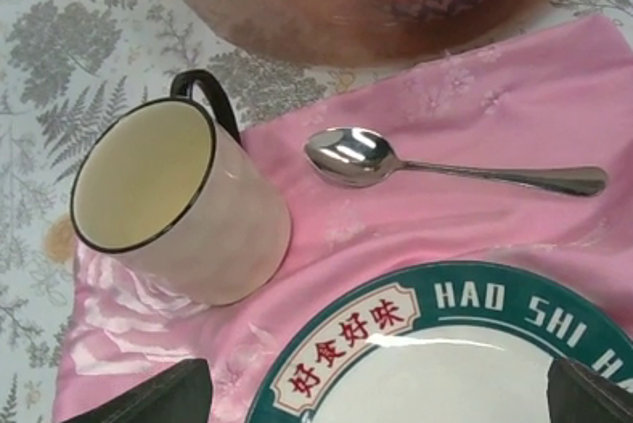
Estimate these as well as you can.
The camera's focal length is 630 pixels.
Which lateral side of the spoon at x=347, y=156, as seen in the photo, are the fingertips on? Right.
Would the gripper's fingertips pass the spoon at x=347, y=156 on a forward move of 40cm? Yep.
